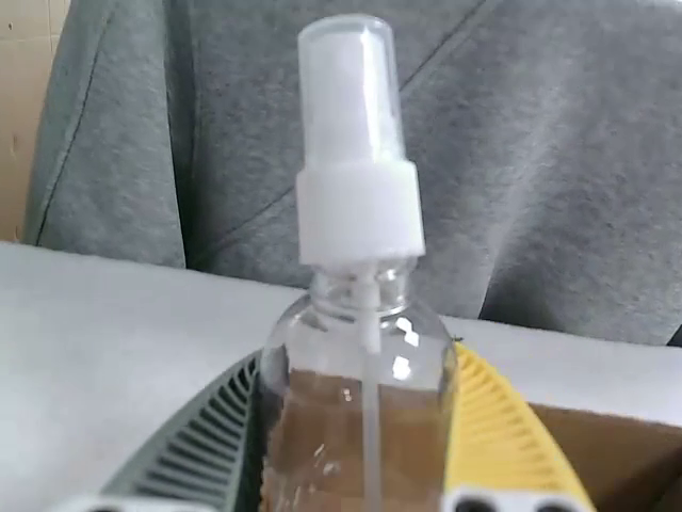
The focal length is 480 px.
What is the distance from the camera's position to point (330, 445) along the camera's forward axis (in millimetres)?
101

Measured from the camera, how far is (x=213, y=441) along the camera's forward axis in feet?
0.300

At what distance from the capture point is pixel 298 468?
104mm

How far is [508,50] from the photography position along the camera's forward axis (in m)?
0.235

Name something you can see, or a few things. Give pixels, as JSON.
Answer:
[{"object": "clear round-shouldered bottle", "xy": [357, 427]}]

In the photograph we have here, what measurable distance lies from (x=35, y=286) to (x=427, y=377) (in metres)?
0.227

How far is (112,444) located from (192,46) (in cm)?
20.3

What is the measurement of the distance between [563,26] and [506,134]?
0.182 ft

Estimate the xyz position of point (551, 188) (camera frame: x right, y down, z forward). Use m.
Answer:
(0.122, -0.042, 0.281)

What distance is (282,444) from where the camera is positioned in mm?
105

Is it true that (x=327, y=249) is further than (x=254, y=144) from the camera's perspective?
No

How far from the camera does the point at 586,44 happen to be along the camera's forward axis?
0.770ft

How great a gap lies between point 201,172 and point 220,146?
0.076 ft

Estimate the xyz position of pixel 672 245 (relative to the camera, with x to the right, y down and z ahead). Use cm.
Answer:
(20.7, -0.9, 30.1)

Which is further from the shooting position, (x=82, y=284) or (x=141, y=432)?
(x=82, y=284)

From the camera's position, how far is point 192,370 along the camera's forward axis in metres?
0.216

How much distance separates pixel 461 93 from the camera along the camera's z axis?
248 millimetres

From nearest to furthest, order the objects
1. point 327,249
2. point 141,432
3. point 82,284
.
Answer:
point 327,249 → point 141,432 → point 82,284
